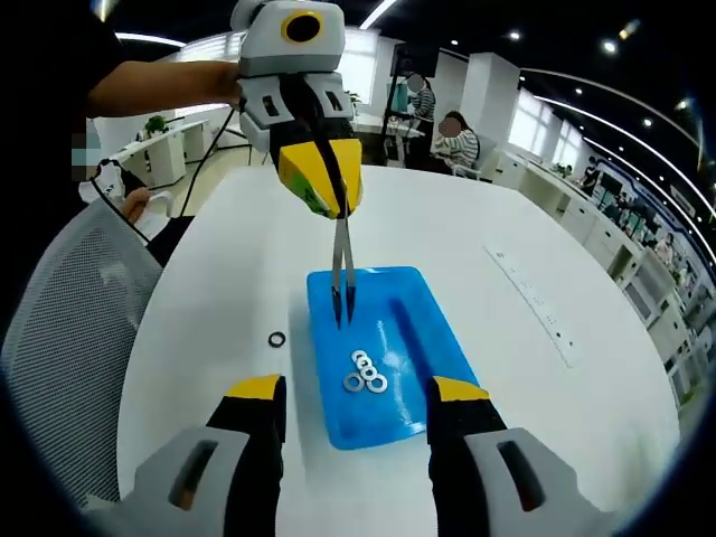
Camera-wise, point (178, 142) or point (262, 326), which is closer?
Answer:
point (262, 326)
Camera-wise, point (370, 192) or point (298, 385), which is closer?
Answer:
point (298, 385)
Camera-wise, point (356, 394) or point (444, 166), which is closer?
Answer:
point (356, 394)
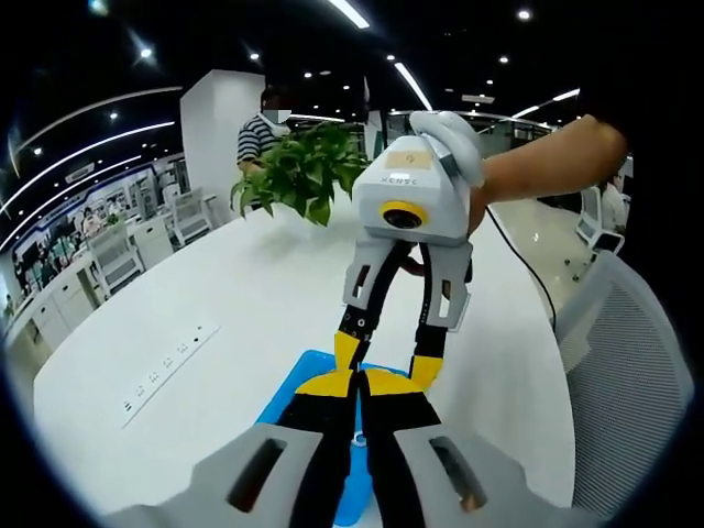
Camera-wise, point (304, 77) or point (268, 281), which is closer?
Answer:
point (268, 281)
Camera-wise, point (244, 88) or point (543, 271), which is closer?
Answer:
point (543, 271)
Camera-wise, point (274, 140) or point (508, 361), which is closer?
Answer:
point (508, 361)
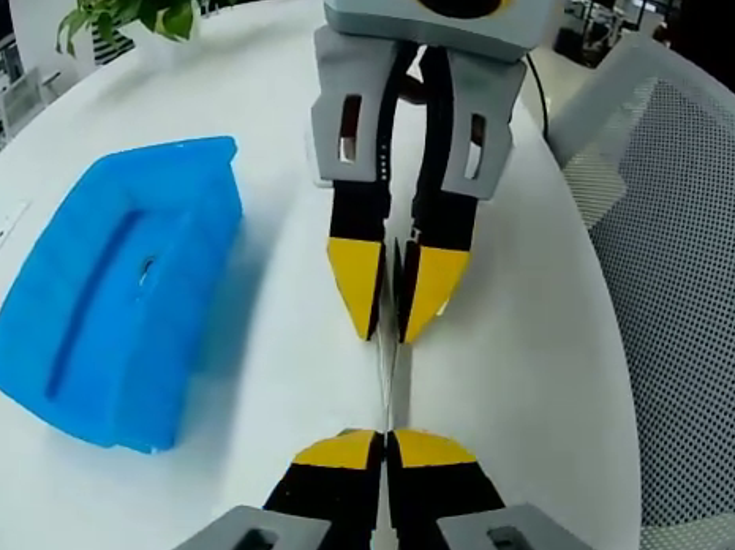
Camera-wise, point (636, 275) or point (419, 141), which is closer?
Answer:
point (636, 275)
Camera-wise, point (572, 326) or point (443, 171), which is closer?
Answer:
point (443, 171)
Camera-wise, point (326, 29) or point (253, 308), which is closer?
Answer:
point (326, 29)
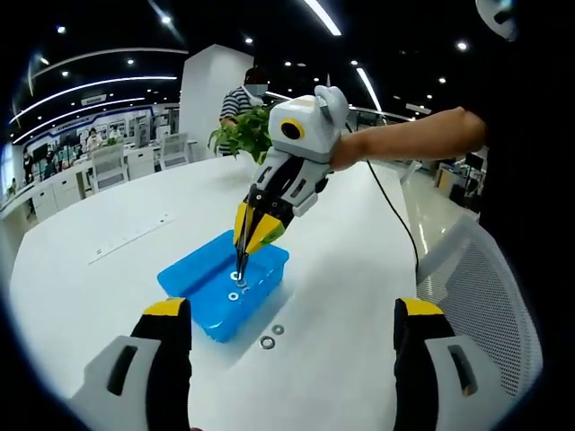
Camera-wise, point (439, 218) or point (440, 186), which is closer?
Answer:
point (439, 218)
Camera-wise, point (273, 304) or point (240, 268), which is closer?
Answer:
point (240, 268)
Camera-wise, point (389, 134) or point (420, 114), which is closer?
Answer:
point (389, 134)
